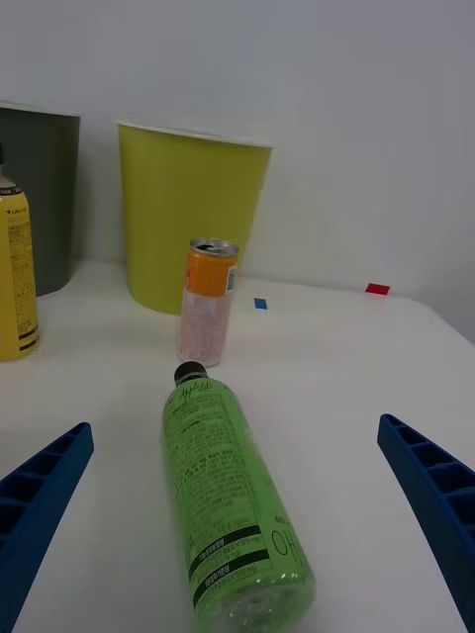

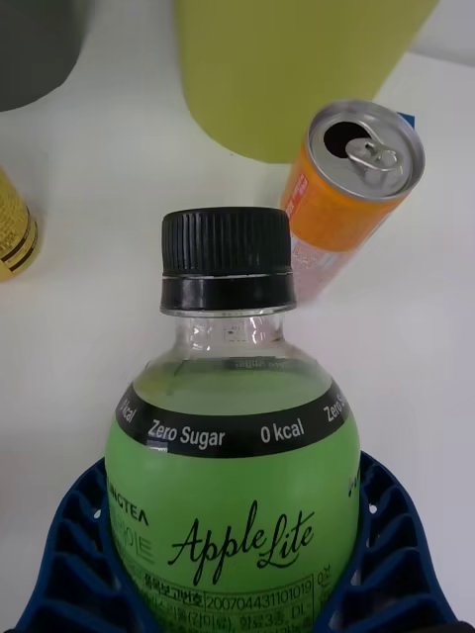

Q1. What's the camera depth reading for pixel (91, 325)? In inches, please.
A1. approximately 10.1 inches

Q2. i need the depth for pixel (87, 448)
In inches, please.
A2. approximately 9.2 inches

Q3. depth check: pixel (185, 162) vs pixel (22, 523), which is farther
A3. pixel (185, 162)

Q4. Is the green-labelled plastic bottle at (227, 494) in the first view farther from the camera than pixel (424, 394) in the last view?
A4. no

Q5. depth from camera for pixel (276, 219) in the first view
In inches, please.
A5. approximately 25.9 inches

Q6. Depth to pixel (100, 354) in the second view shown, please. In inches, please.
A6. approximately 9.9 inches

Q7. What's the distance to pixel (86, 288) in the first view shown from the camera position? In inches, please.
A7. approximately 22.4 inches

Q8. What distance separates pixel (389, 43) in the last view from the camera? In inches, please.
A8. approximately 9.1 inches

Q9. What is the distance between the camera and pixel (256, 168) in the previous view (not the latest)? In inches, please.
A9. approximately 18.6 inches

